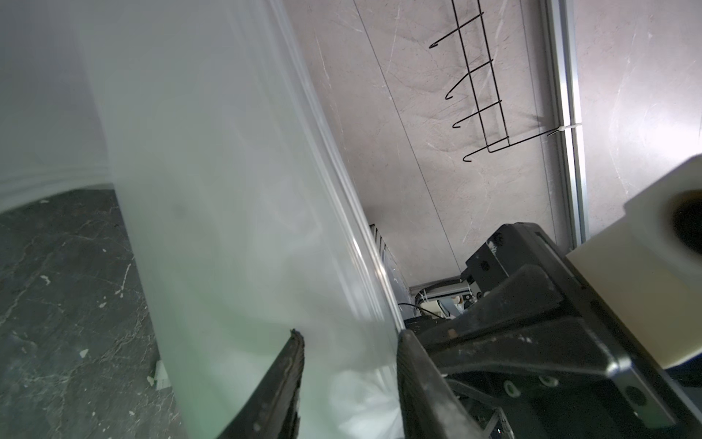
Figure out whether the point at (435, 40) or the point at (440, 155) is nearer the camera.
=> point at (435, 40)
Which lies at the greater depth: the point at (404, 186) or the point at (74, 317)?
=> point at (404, 186)
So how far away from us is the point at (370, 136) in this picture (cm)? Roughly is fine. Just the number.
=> 59
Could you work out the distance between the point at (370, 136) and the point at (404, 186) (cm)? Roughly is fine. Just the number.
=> 15
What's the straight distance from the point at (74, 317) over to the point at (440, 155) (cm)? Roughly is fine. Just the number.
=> 61
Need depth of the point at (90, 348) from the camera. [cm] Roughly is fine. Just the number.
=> 16
